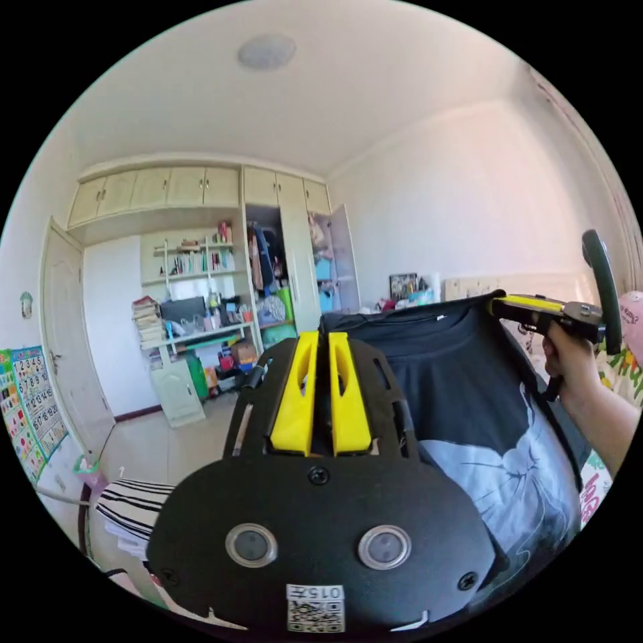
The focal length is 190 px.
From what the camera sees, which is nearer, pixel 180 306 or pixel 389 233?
pixel 180 306

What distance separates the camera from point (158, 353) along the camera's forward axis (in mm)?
1334

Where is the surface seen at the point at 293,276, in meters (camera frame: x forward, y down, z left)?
(2.280, -0.632, 0.400)

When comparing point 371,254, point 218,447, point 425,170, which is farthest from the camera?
point 371,254

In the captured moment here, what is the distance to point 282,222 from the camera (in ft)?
6.98

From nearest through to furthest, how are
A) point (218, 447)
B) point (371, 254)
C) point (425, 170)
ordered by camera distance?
point (218, 447) → point (425, 170) → point (371, 254)

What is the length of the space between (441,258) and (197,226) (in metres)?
2.88

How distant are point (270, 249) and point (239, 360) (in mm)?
1419

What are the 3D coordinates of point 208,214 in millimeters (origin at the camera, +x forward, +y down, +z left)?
(1683, -1298, 1347)

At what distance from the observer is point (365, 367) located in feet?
0.30

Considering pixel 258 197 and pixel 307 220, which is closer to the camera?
pixel 258 197

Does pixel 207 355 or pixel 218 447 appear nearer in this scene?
pixel 218 447

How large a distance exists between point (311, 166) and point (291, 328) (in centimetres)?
238.9

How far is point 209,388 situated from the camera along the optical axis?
5.967 ft

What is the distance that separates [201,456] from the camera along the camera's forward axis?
41.44 inches

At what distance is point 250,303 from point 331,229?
69.99 inches

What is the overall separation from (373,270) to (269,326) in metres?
1.50

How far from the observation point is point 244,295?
79.05 inches

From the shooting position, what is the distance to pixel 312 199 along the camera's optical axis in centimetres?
241.6

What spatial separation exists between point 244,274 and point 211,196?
3.273ft

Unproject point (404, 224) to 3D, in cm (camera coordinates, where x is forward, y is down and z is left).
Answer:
(191.6, -121.4, -92.9)

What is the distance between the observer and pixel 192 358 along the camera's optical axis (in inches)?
63.55

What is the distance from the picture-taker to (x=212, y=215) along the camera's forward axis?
1.73 metres
